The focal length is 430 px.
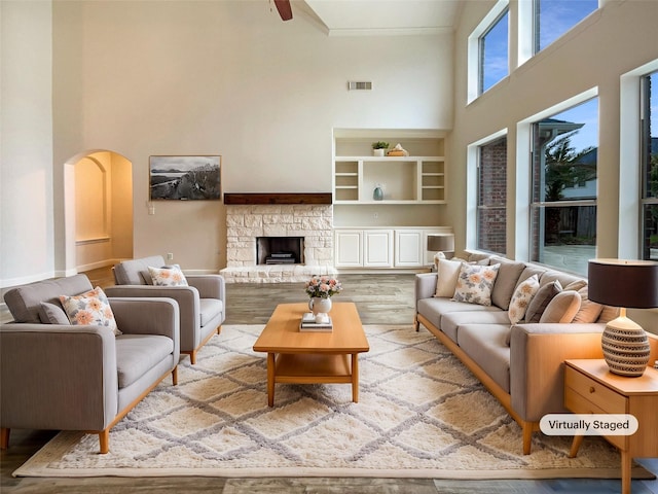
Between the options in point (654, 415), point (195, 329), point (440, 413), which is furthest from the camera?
point (195, 329)

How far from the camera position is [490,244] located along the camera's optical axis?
7.05 m

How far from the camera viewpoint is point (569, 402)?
220cm

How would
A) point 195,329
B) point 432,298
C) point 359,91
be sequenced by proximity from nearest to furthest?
point 195,329 → point 432,298 → point 359,91

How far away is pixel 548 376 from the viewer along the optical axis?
2.24 meters

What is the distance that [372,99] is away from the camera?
8.42 meters

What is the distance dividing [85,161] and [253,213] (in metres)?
4.85

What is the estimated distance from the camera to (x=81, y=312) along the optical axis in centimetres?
267

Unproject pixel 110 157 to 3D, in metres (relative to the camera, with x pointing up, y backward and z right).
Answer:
(2.28, -10.99, -5.59)

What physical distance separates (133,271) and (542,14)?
18.1ft

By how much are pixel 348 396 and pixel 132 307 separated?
1649mm

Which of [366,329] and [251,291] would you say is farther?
[251,291]

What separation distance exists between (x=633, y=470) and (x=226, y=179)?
7.67 meters

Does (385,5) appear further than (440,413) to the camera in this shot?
Yes

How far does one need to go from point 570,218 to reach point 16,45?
911 centimetres

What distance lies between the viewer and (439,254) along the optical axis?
191 inches

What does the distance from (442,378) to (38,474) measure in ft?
8.40

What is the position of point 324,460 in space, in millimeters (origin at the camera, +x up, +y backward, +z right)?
(-1088, -2189, -24)

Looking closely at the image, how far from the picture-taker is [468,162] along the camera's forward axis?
7605 mm

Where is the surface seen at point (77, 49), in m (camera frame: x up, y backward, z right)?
(3.82, -8.33, -4.88)

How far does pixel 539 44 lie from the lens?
535 cm

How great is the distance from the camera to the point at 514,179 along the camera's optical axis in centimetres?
566
